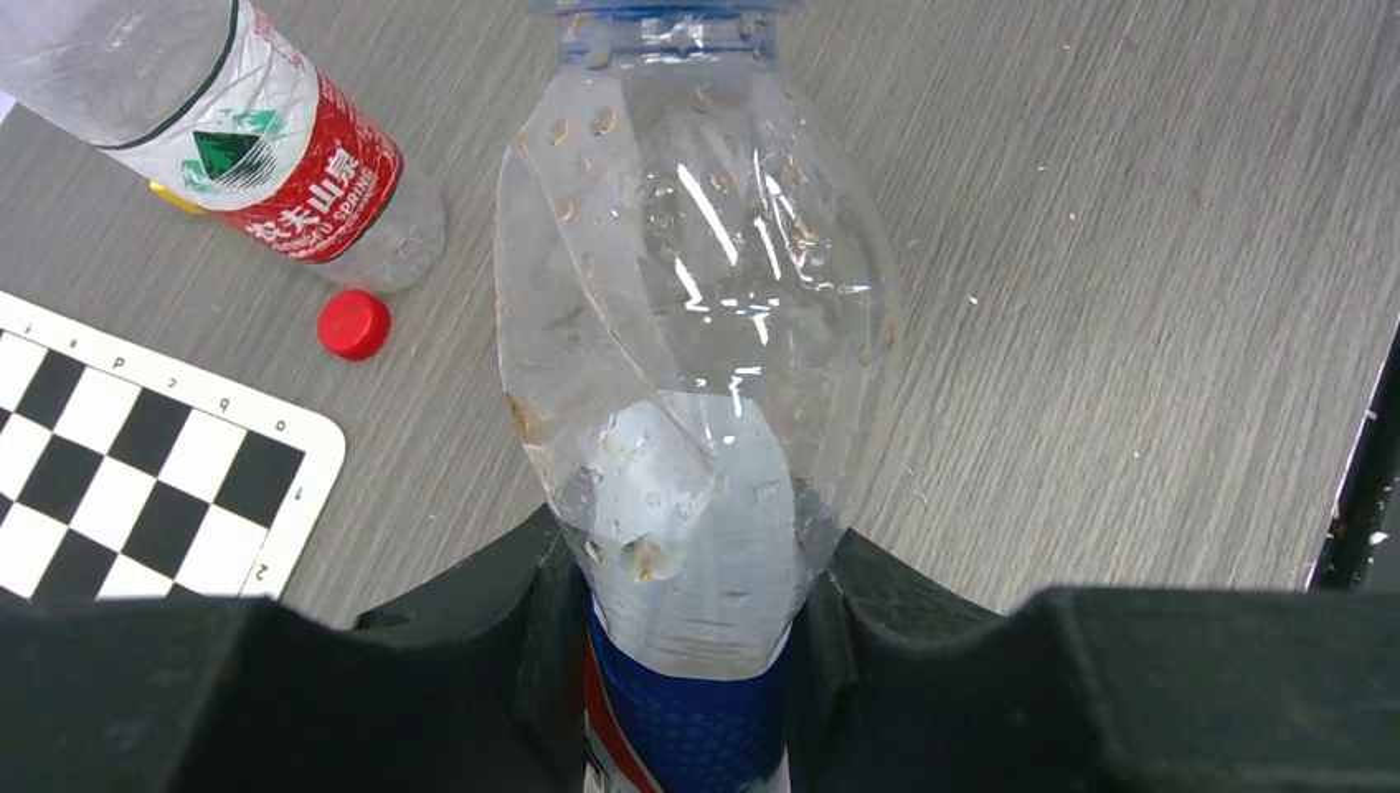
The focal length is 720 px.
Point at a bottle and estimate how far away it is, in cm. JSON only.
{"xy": [167, 78], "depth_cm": 20.5}
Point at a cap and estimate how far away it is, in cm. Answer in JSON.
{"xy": [352, 322], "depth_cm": 31.9}
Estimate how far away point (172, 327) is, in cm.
36.1
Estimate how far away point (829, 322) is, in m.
0.083
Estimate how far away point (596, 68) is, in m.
0.085
